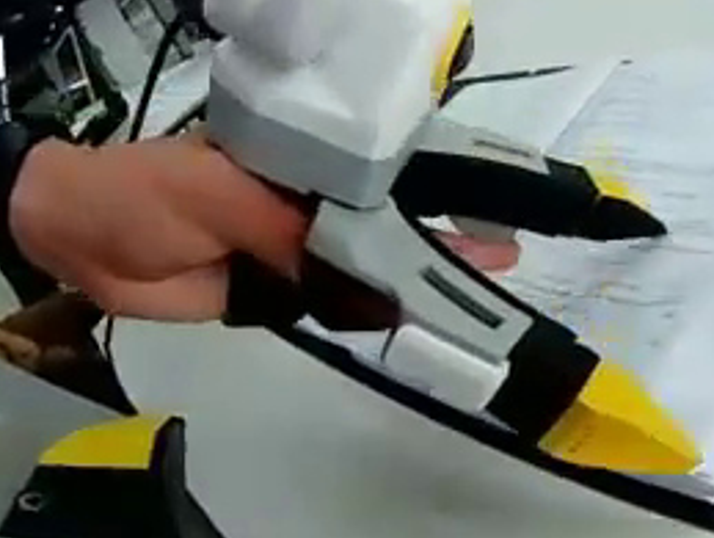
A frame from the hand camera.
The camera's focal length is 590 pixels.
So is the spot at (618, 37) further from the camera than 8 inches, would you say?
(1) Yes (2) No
1
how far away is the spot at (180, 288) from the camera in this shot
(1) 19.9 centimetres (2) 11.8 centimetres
1
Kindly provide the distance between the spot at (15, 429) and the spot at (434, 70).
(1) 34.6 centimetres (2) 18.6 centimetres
1
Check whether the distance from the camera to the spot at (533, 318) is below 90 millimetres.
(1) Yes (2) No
2
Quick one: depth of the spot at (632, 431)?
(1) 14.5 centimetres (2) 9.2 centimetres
1
